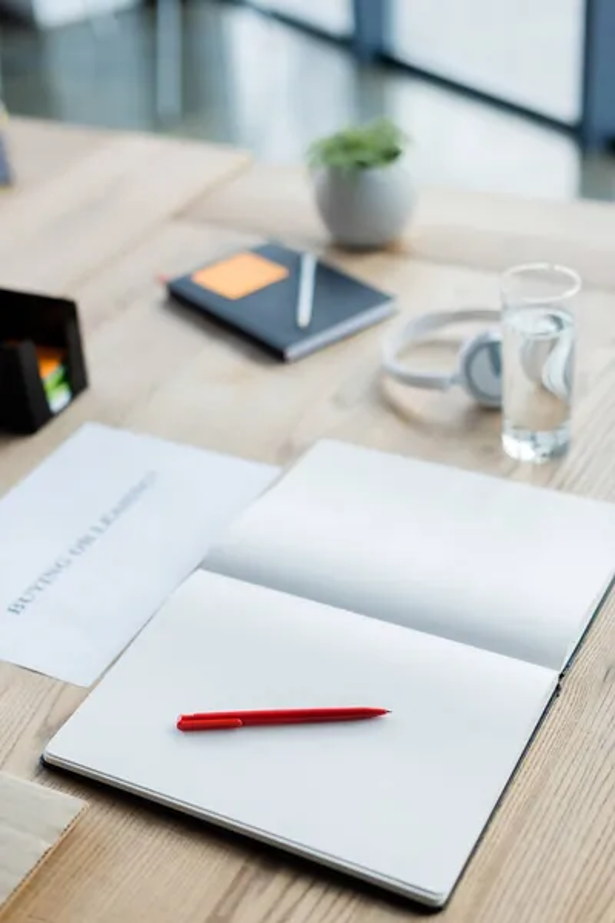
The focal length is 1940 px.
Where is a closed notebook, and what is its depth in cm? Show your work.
Position in the image: (277, 297)
Endpoints: (168, 283), (388, 316)
Apparent size = √((388 - 168)² + (316 - 283)²) = 222 px
True size ≈ 19.6 cm
Depth = focal length · true size / apparent size = 1940 · 19.6 / 222 = 171.3 cm
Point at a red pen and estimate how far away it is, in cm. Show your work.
Position in the image: (275, 717)
Endpoints: (177, 722), (389, 713)
Apparent size = √((389 - 177)² + (722 - 713)²) = 212 px
True size ≈ 13.7 cm
Depth = focal length · true size / apparent size = 1940 · 13.7 / 212 = 125.4 cm
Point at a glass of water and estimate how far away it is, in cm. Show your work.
Position in the image: (537, 359)
Endpoints: (534, 460), (540, 263)
Apparent size = √((540 - 534)² + (460 - 263)²) = 197 px
True size ≈ 15.2 cm
Depth = focal length · true size / apparent size = 1940 · 15.2 / 197 = 149.7 cm
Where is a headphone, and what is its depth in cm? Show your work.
Position in the image: (482, 357)
Endpoints: (383, 349), (571, 362)
Apparent size = √((571 - 383)² + (362 - 349)²) = 188 px
True size ≈ 15.0 cm
Depth = focal length · true size / apparent size = 1940 · 15.0 / 188 = 154.8 cm
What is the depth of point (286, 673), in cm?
128.5
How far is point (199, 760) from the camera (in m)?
1.236
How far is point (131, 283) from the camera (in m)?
1.801
